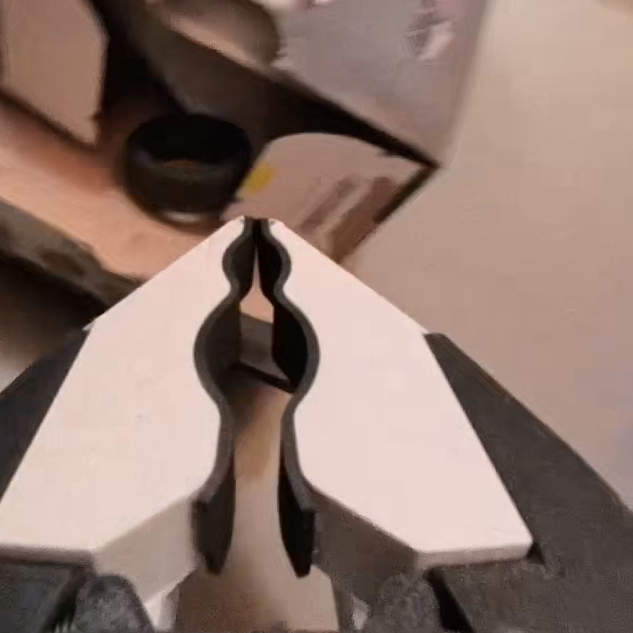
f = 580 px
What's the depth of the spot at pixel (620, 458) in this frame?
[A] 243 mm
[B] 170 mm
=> [A]
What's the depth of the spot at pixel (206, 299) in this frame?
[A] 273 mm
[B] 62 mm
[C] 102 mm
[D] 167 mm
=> [C]
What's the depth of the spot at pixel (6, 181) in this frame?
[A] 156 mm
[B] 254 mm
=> [A]
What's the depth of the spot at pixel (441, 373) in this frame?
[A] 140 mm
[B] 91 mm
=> [B]
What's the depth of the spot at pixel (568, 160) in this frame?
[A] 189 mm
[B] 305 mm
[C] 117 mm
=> [B]
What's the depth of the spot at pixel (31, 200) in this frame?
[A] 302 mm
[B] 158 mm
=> [B]
